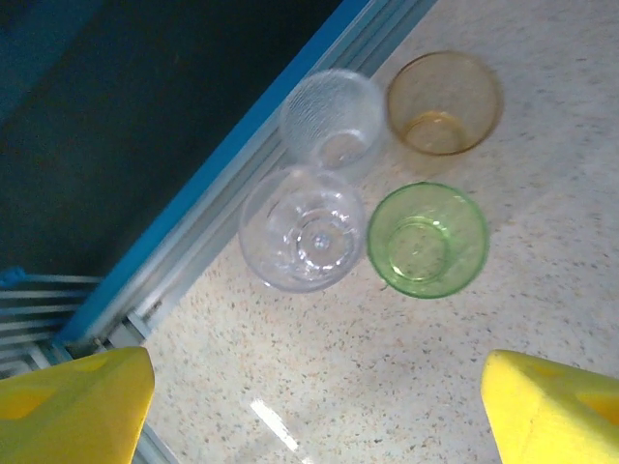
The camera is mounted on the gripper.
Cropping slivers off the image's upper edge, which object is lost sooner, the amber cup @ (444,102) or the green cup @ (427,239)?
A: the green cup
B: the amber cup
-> B
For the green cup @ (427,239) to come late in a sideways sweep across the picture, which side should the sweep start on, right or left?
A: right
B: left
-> B
